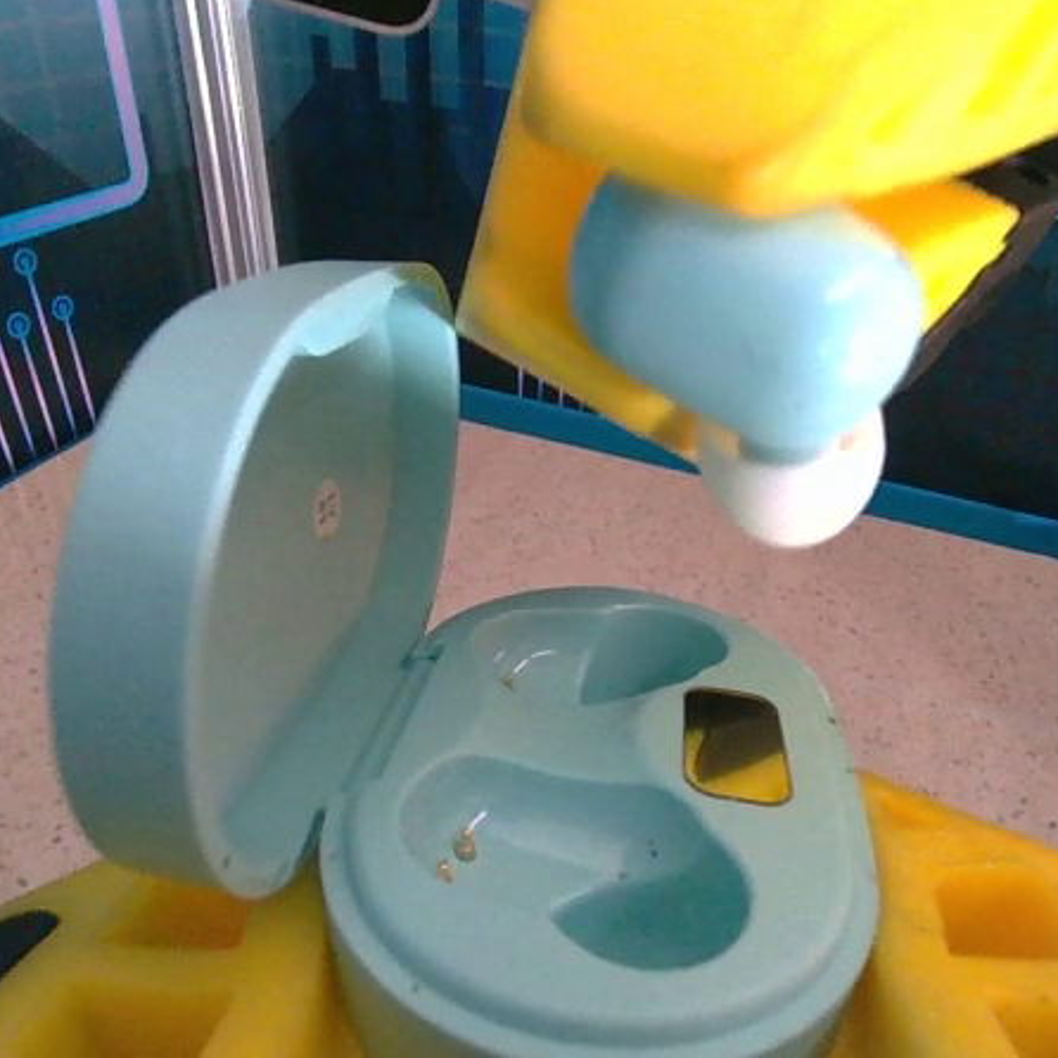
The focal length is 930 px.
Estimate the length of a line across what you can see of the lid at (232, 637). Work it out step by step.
Real span ≈ 3.8 cm
Endpoints: (178, 875), (319, 265)
Span in the image = sqrt((319 - 178)^2 + (875 - 265)^2) = 626 px
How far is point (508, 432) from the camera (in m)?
0.70
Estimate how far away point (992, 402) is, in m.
0.63
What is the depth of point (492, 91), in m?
0.65
